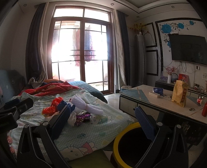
how far away is the purple foil wrapper located at column 82, row 118 from the low table located at column 162, row 103
0.78 metres
How much distance lies between point column 134, row 78 and point column 78, row 75, point to point?
1.62 metres
what depth is the purple foil wrapper located at column 82, row 118 at
0.28 metres
For this image, determine the depth of point column 47, row 68.
1.44 metres
depth of point column 107, row 77 relative to the low table located at column 162, row 103, how much more
1.66 metres
